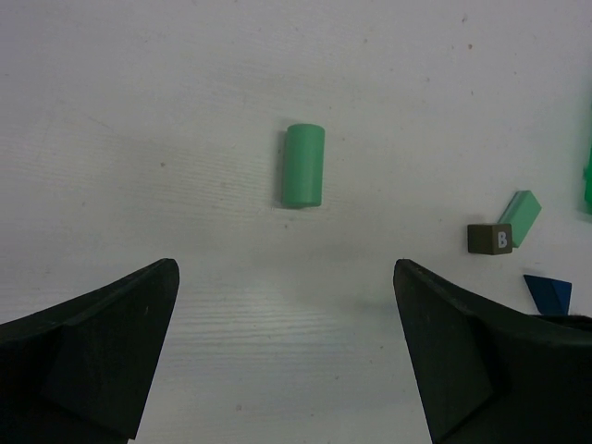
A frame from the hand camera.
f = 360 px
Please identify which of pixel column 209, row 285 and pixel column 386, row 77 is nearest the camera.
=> Pixel column 209, row 285
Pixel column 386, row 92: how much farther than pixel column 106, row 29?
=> 89 mm
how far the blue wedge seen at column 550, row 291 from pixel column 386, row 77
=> 288 mm
